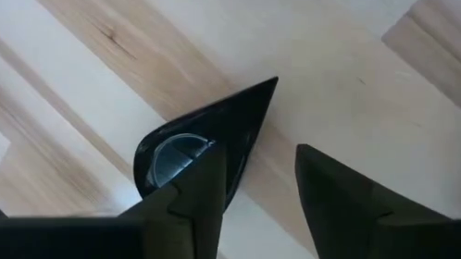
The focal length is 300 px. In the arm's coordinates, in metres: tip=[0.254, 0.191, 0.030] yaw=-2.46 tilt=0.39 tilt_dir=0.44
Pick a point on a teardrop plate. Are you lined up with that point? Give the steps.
Teardrop plate: pixel (205, 134)
Spot straight below the gripper: (280, 130)
Gap right in the picture ≈ -0.028 m
Gap up in the picture ≈ 0.001 m
Picture right, in the arm's axes = (cos(yaw), sin(yaw)) = (cos(-2.46), sin(-2.46)) = (-0.777, -0.630)
Picture up, in the arm's axes = (-sin(yaw), cos(yaw)) = (0.630, -0.777)
Move = gap right × picture right + gap up × picture up = -0.028 × (-0.777, -0.630) + 0.001 × (0.630, -0.777) = (0.022, 0.017) m
Target = tip + move = (0.254, 0.191) + (0.022, 0.017) = (0.276, 0.208) m
Distance to move = √(0.022² + 0.017²) = 0.028 m
Lined up (within 0.02 m)? 0.028 ≥ 0.02, so no
